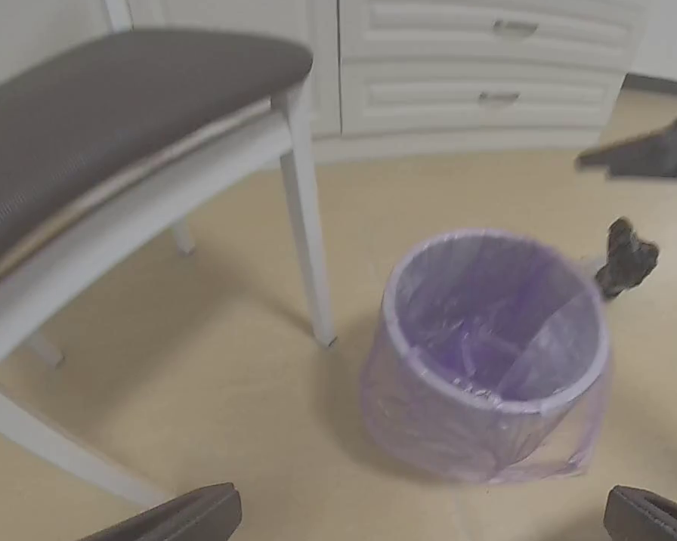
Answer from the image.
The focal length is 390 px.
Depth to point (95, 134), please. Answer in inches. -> about 8.9 in
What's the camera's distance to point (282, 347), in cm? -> about 62.4 cm
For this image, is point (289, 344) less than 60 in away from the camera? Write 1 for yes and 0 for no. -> 1
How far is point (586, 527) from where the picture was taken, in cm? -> about 38.2 cm
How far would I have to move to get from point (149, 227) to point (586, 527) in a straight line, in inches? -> about 23.4 in
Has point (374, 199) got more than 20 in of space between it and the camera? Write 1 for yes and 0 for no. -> 1
